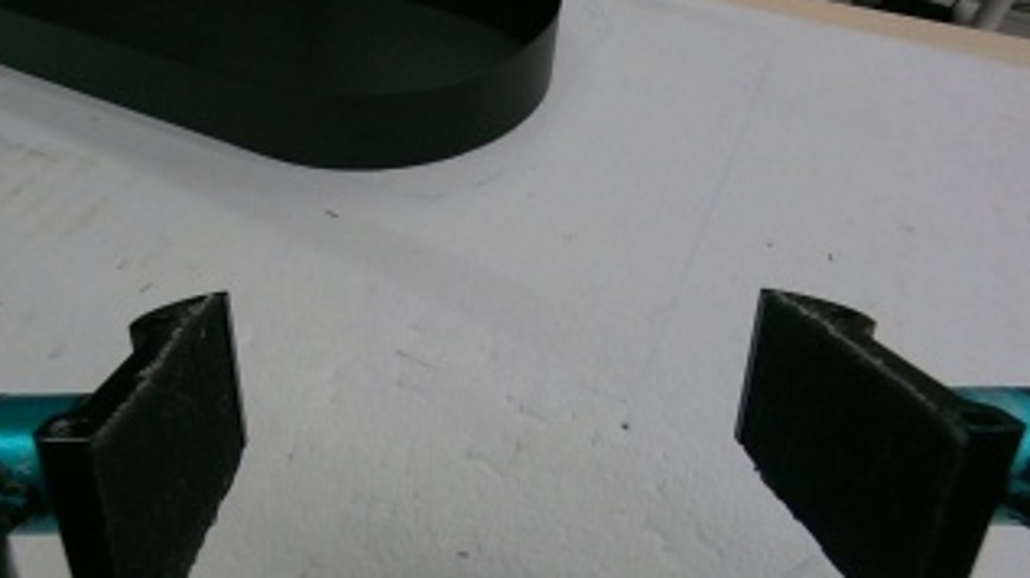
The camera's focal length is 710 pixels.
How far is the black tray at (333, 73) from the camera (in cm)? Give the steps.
Actual size ≈ 20.9 cm
Edge pixels: (40, 76), (547, 76)
Size in pixels = 547 - 40 = 507 px
Depth = focal length × actual size / size in pixels = 710 × 20.9 / 507 = 29.3 cm
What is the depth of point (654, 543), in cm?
16.3
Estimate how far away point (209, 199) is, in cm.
24.6
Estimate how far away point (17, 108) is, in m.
0.28
